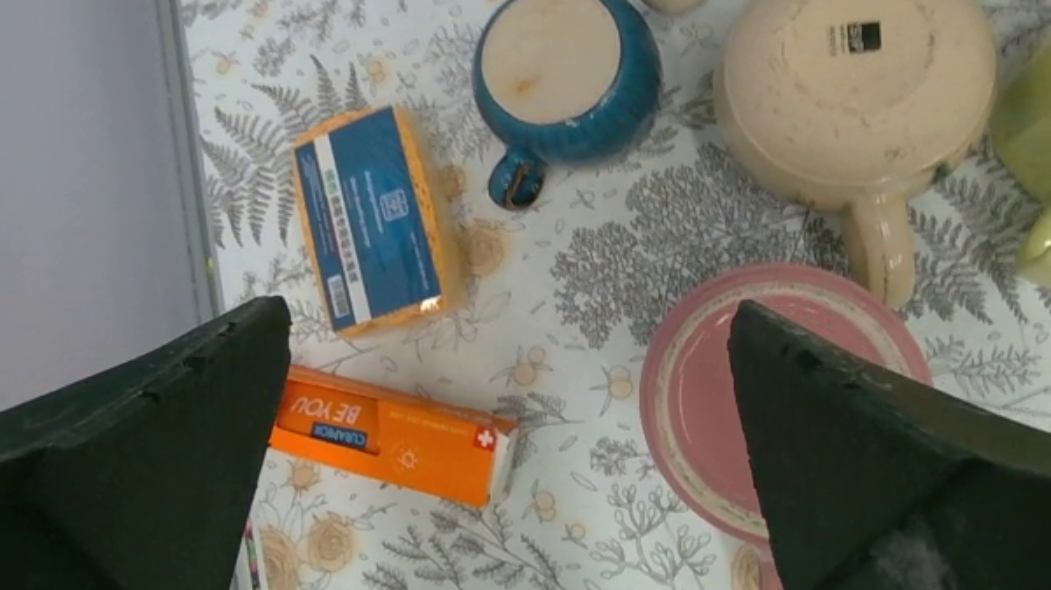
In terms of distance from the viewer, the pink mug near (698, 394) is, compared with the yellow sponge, closer.
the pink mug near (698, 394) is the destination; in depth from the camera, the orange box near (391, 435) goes closer
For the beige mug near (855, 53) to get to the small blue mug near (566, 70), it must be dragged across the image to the left.
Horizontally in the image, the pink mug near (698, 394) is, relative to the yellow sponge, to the right.
